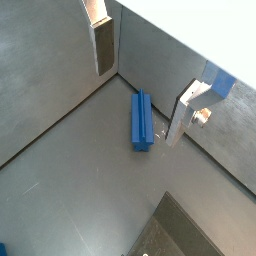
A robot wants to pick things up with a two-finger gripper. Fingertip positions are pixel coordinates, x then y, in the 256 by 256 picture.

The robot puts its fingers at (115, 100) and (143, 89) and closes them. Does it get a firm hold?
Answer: No

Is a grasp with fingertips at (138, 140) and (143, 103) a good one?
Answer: No

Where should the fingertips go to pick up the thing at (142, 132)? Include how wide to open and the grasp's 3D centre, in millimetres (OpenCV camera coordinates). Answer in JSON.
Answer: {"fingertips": [[126, 123], [155, 123]], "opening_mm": 64, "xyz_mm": [36, -10, 347]}

